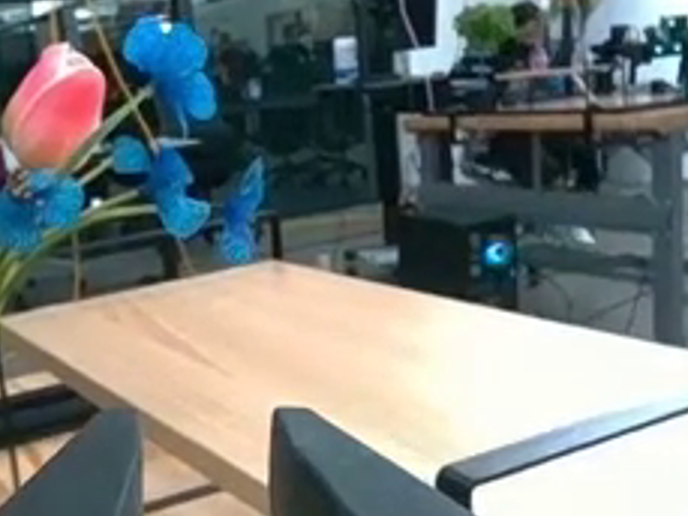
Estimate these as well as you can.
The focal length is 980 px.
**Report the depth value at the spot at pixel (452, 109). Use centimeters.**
I'd say 373 cm.

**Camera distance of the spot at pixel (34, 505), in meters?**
0.08 m or so.

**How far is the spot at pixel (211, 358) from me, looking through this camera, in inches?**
Close to 17 in.

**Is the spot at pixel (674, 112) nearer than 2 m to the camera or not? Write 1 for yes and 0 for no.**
0

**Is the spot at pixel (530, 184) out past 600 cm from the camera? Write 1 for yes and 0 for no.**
0

